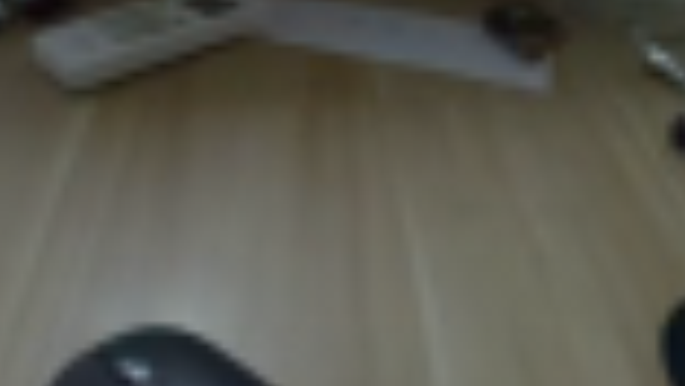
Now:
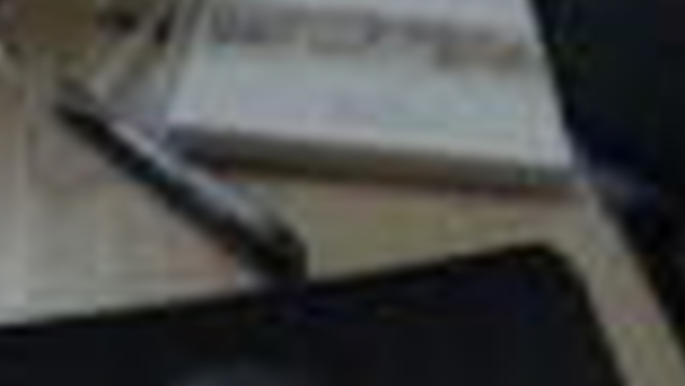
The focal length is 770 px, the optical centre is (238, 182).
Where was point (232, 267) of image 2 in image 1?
out of view
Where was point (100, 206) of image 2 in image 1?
out of view
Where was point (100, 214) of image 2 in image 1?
out of view
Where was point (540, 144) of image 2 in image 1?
out of view
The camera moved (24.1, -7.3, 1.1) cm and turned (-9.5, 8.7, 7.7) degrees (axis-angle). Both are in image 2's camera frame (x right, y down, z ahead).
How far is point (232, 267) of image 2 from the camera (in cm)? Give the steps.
Match in image 1: out of view, so can't triangulate
Depth ~ 28.8 cm
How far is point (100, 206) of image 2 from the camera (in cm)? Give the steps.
Match in image 1: out of view, so can't triangulate
Depth ~ 31.2 cm
